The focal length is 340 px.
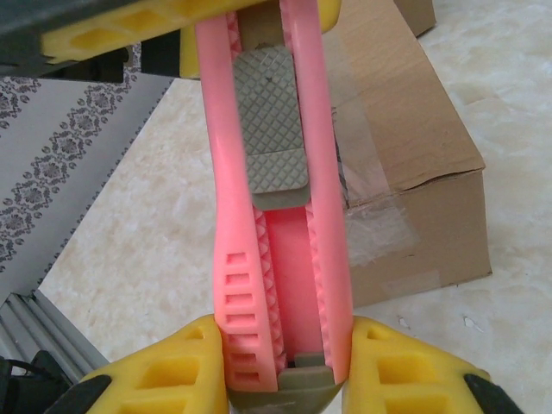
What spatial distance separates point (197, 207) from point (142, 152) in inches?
9.53

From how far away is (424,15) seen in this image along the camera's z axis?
0.423 metres

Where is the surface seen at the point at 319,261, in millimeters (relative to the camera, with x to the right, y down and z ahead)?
(10, 11, 76)

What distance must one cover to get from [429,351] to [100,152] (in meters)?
0.809

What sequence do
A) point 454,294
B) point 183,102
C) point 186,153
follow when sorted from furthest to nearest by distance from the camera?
point 183,102
point 186,153
point 454,294

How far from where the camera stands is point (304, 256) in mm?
80

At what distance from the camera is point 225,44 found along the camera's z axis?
0.071 meters

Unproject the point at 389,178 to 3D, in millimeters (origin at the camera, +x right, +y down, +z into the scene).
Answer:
(61, -17, 181)

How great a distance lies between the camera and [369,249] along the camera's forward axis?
22.2cm

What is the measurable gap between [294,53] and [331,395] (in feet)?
0.218

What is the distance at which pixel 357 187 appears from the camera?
18.9 centimetres

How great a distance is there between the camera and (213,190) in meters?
0.507

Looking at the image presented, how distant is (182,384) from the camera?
6.9 cm

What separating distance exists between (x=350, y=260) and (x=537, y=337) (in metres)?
0.155

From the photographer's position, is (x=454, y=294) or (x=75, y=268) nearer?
(x=454, y=294)

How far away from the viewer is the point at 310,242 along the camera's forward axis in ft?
0.255

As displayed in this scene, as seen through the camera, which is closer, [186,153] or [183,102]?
[186,153]

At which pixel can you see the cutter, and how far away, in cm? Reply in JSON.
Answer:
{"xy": [276, 216], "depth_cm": 8.0}
